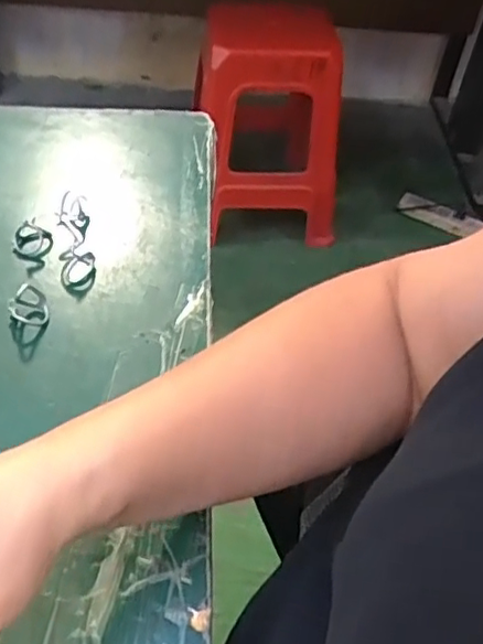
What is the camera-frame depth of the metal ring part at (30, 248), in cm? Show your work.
Edges: (32, 219), (32, 274)
Real size across the view ≈ 3.9 cm
Size in pixels = 274 − 219 = 55 px
Focal length ≈ 650 px
Distance = focal length × real size ÷ size in pixels = 650 × 3.9 ÷ 55 = 46.1 cm
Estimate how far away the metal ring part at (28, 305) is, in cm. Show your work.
Edges: (28, 283), (29, 326)
Real size across the view ≈ 2.7 cm
Size in pixels = √((29 − 28)² + (326 − 283)²) = 43 px
Distance = focal length × real size ÷ size in pixels = 650 × 2.7 ÷ 43 = 40.8 cm
